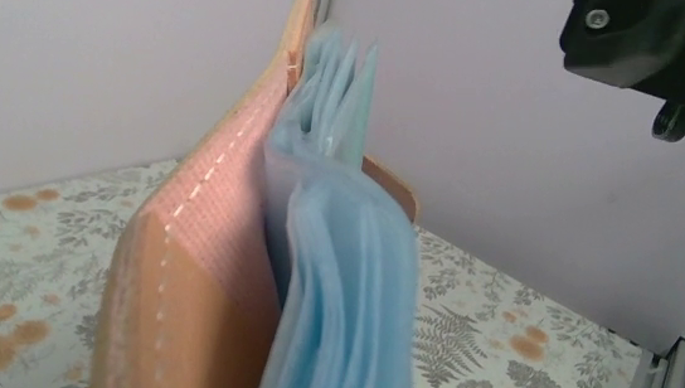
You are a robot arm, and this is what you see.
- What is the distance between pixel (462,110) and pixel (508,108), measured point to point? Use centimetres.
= 7.2
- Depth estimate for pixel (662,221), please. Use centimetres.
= 78.6
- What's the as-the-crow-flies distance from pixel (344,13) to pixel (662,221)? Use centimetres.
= 60.2
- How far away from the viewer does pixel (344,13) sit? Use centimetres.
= 99.2
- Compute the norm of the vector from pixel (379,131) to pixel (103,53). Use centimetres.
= 49.3
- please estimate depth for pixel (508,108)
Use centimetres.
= 86.5
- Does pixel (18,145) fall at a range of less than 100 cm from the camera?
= yep
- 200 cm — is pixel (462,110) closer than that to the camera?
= yep
